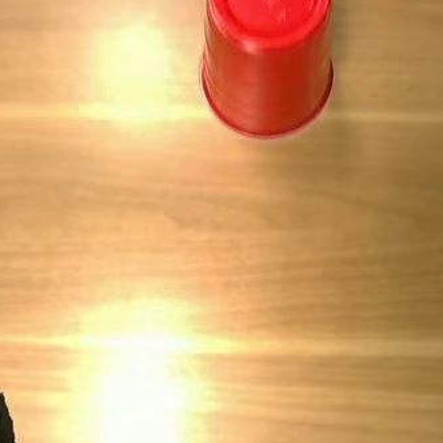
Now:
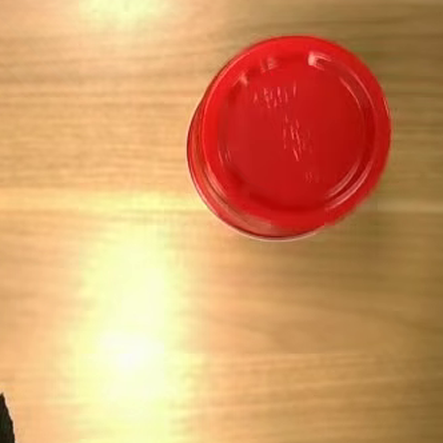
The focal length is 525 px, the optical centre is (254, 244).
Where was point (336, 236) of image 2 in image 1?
[312, 138]
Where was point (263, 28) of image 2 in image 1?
out of view
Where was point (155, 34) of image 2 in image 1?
out of view
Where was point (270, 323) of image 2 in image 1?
[262, 206]
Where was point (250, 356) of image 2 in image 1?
[246, 233]
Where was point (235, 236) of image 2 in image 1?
[235, 138]
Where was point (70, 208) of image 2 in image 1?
[111, 118]
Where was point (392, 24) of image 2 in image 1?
out of view
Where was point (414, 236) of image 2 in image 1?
[371, 138]
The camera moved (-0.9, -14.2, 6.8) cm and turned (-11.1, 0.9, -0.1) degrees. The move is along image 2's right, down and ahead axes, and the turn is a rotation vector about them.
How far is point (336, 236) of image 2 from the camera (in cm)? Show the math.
Match in image 1: (312, 138)
Lens distortion: small
With the camera's turn undone = (312, 138) rotated by (11.1, -0.9, 0.1) degrees = (307, 27)
Parallax in y = 27 − 236 = -209 px
Pixels from centre = 27 − 244 = -217 px
Depth = (focal length × move down − pixels from centre × move ahead) ÷ parallax = (525 × (-14.2) − (-217) × 6.8) ÷ (-209) = (-7455 − (-1475.6)) ÷ (-209) = -5979.4 ÷ (-209) = 28.6 cm
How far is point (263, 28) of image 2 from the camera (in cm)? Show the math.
Match in image 1: out of view, so can't triangulate
Depth ≈ 26.6 cm
